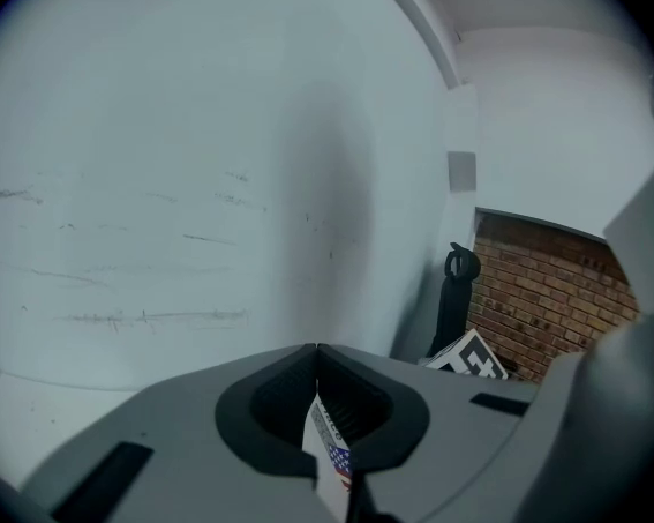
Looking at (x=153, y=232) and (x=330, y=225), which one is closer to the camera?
(x=153, y=232)

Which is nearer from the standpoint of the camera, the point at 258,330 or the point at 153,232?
the point at 153,232

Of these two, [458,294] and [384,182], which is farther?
[458,294]

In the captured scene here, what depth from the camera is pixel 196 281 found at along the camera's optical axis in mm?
202

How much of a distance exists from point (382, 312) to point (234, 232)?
553mm

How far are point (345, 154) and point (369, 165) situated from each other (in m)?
0.08

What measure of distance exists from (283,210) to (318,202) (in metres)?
0.07

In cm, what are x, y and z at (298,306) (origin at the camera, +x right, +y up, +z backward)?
(-5.6, -8.9, -33.4)

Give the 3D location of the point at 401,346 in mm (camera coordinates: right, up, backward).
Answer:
(450, -508, -951)

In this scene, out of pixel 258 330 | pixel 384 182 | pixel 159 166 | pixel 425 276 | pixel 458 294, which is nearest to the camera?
pixel 159 166

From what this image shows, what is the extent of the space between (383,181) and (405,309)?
61.3 cm

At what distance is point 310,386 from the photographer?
0.312ft

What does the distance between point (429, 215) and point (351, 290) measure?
0.55 meters

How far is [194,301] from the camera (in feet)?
0.67

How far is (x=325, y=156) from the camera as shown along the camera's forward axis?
0.943 feet

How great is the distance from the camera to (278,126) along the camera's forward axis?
0.22m

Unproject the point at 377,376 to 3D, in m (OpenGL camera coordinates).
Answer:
(0.024, -0.052, -0.070)

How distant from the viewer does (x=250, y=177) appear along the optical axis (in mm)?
216

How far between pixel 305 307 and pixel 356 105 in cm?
44.8

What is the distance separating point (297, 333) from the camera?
1.147 ft

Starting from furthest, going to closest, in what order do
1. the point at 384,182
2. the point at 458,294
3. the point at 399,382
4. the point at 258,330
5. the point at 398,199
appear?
the point at 458,294
the point at 398,199
the point at 384,182
the point at 258,330
the point at 399,382

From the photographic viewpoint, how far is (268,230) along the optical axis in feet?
0.84

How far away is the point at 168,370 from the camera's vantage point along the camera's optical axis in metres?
0.19
